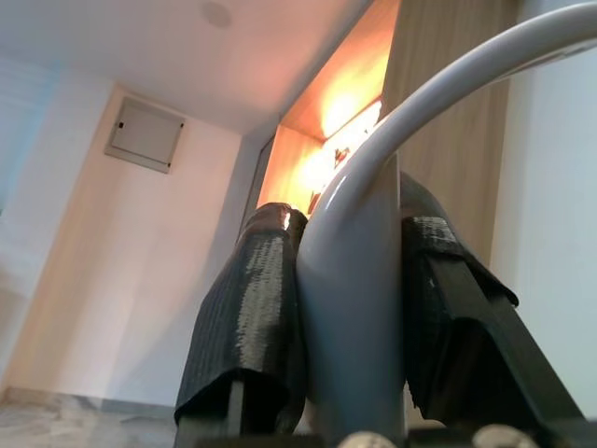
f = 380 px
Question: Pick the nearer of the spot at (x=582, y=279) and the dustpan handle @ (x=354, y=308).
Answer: dustpan handle @ (x=354, y=308)

